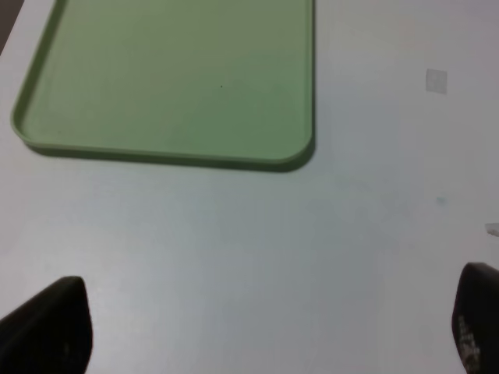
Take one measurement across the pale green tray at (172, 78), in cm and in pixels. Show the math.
Physical size ≈ 27.2 cm
Edges: (22, 86), (314, 86)
Size in pixels = 314 - 22 = 292 px
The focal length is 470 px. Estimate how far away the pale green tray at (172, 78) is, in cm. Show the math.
Distance = focal length × physical size / size in pixels = 470 × 27.2 / 292 = 43.8 cm
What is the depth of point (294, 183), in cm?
40.9
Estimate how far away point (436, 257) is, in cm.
37.9
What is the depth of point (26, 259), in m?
0.37
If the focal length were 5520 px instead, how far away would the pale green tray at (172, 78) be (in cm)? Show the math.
Distance = focal length × physical size / size in pixels = 5520 × 27.2 / 292 = 514.2 cm
